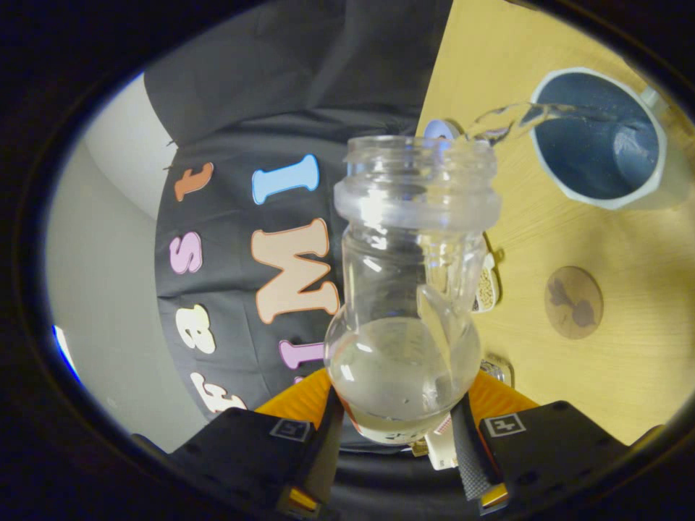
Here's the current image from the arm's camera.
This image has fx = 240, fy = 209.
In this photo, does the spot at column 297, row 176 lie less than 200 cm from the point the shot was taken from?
yes
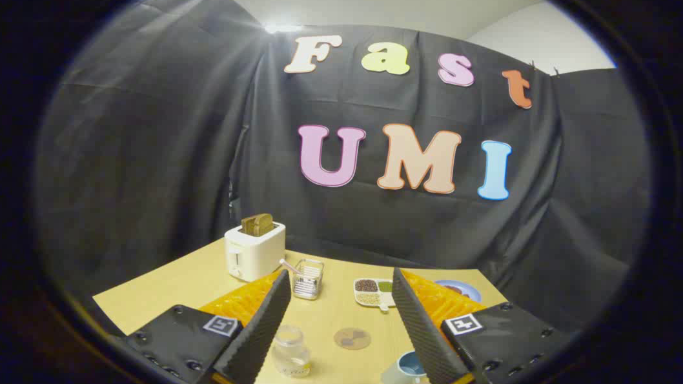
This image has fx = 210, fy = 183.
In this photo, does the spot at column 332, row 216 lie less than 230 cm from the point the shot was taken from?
yes
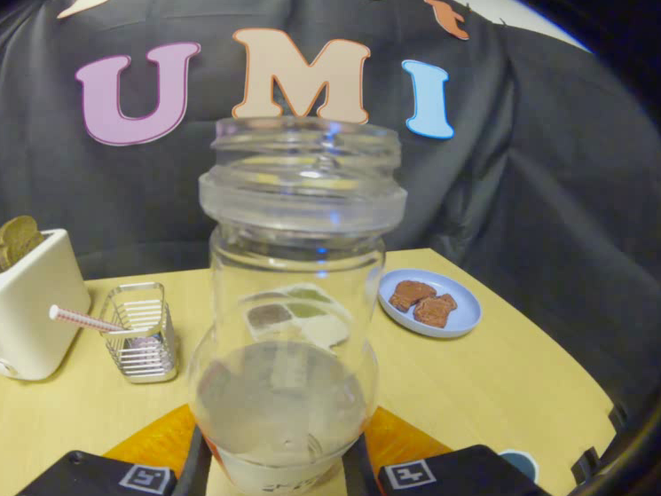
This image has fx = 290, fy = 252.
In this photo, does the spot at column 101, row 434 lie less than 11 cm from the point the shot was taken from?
no
